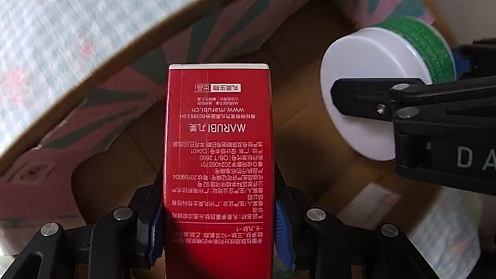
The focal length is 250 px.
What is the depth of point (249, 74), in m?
0.097
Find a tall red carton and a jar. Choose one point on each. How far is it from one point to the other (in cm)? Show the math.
Tall red carton: at (218, 180), depth ≈ 8.6 cm
Jar: at (364, 57), depth ≈ 10.5 cm
Offset across the image ≈ 8.4 cm
Depth offset = 10.5 − 8.6 = 1.9 cm
Straight-line distance = √(offset across the image² + depth offset²) = √(8.4² + 1.9²) = 8.6 cm
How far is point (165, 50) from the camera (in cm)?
12.5
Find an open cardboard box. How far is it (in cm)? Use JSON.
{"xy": [155, 82], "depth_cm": 15.3}
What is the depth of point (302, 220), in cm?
7.4
